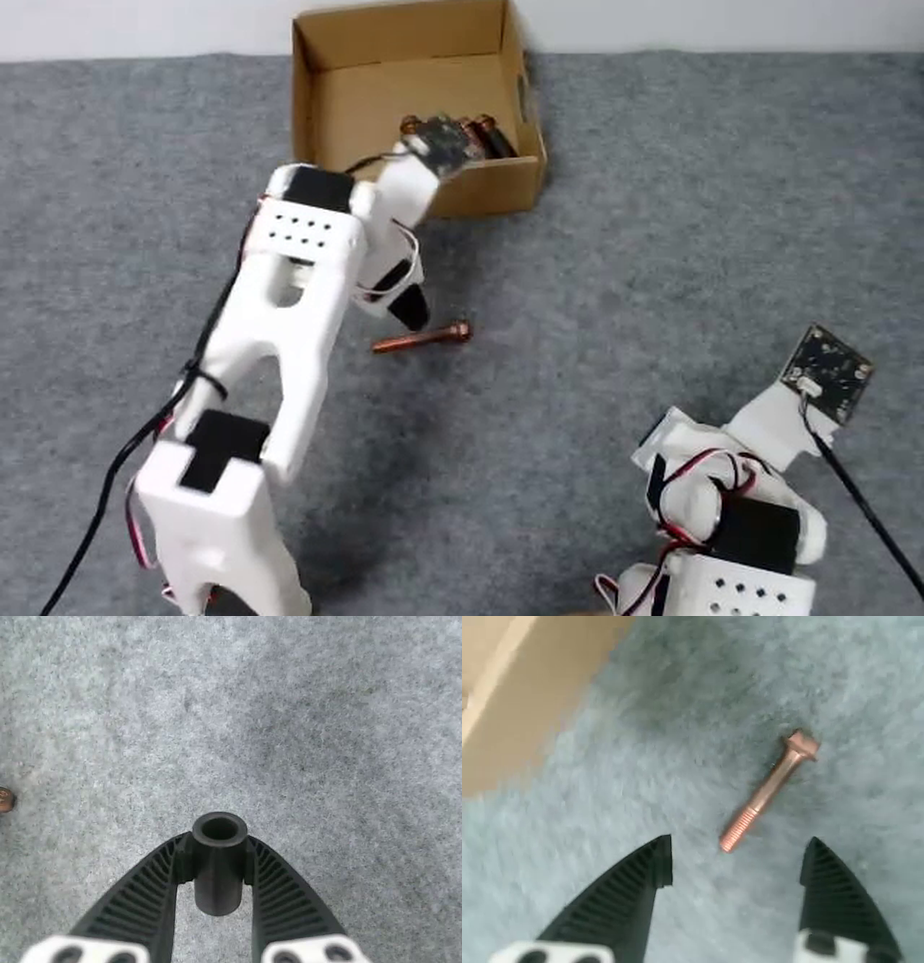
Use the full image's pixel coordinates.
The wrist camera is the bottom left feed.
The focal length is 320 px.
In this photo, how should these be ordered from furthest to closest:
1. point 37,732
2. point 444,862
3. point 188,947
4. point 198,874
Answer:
point 37,732 → point 188,947 → point 444,862 → point 198,874

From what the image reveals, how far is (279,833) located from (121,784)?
0.356 feet

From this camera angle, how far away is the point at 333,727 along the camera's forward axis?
18.8 cm

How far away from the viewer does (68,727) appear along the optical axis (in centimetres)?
22.4

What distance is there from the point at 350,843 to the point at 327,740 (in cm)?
6.1

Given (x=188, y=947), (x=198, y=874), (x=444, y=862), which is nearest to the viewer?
(x=198, y=874)

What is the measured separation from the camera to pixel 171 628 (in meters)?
0.209

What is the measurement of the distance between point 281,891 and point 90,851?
166mm

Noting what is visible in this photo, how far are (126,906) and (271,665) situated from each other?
15.9cm

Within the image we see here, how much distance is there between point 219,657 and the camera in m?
0.202

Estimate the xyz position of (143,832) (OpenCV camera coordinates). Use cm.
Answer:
(-6.1, 2.8, 21.2)

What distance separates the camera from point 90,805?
0.722ft

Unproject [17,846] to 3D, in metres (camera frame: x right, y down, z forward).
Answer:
(-0.156, 0.040, 0.232)

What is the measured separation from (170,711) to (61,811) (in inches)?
4.06

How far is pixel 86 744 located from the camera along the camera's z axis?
221 mm

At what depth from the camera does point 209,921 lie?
202 mm

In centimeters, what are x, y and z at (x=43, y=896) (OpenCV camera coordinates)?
(-13.6, 7.4, 22.7)

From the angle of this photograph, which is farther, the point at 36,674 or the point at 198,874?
the point at 36,674

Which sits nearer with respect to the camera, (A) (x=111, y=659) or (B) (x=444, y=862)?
(B) (x=444, y=862)

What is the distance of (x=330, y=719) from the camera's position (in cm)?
18.9

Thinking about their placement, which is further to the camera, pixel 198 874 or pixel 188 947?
pixel 188 947

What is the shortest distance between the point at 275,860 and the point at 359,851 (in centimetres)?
9.0

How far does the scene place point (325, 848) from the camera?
0.189m
